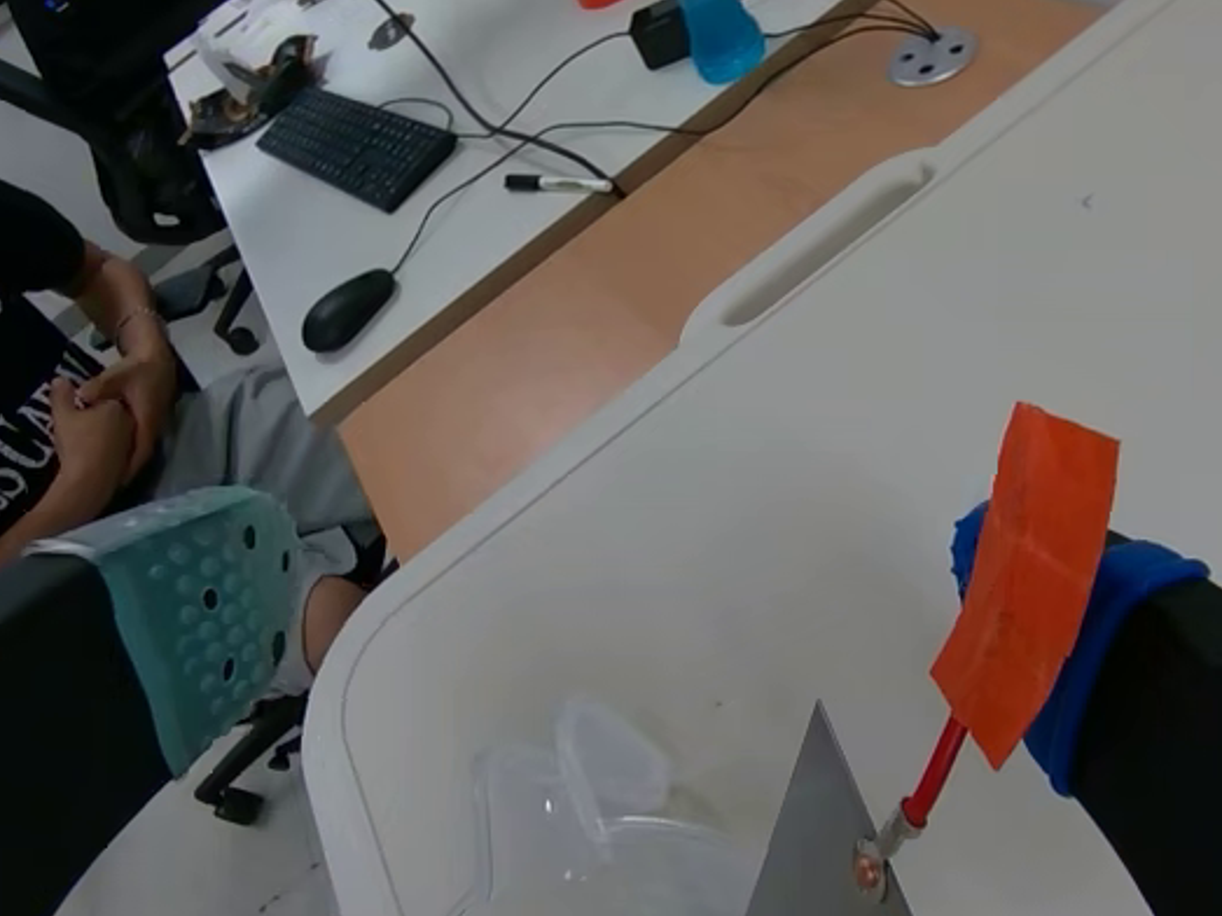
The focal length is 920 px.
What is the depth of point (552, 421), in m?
0.708
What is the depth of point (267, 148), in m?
1.186
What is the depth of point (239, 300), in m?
2.415
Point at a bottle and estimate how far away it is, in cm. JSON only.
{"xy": [727, 45], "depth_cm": 83.6}
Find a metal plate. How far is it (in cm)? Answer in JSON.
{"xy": [924, 61], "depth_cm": 75.6}
